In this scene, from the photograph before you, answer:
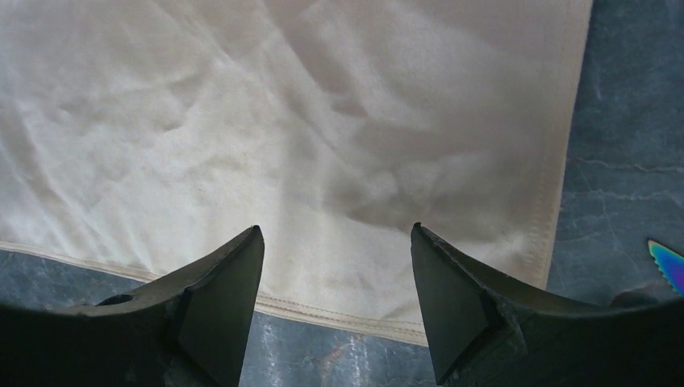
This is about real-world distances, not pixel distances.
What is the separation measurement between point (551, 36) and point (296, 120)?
0.360 feet

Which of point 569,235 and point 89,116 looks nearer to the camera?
point 569,235

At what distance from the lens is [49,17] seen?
0.214m

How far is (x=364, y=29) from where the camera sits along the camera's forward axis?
0.146m

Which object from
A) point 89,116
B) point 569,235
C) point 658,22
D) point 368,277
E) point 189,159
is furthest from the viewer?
point 89,116

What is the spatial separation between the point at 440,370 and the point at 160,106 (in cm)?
19.6

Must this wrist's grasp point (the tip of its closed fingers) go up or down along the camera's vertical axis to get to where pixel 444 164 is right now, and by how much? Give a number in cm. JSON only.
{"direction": "up", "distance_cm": 3.0}

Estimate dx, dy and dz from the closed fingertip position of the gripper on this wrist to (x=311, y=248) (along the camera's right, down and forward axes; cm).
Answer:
(-1.4, 1.3, 4.2)

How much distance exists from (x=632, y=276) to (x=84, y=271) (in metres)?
0.368

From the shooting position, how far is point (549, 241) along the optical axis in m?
0.144

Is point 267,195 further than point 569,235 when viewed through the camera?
Yes

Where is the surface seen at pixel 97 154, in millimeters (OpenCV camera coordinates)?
(-166, -28, 237)

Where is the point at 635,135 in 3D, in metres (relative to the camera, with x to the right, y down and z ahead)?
(0.104, -0.021, 0.122)

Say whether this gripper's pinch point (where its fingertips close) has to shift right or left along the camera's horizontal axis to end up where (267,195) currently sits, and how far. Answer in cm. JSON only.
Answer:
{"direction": "left", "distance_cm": 3.8}

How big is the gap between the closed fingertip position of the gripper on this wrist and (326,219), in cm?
3.3

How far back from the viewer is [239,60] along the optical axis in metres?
0.173

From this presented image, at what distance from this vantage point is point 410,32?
140mm

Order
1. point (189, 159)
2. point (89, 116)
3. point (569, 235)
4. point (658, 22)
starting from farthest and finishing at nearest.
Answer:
1. point (89, 116)
2. point (189, 159)
3. point (569, 235)
4. point (658, 22)

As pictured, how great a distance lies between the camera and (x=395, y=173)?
6.30 inches

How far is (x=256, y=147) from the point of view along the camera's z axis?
185mm

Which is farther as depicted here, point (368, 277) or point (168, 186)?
point (168, 186)

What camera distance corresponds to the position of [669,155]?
0.120m

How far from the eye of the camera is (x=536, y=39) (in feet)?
0.409

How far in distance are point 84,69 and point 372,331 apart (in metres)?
0.237

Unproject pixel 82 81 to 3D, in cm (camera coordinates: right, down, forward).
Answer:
(-16.4, -7.3, 22.0)

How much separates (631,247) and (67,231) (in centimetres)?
36.7

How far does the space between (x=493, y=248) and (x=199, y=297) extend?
4.86 inches
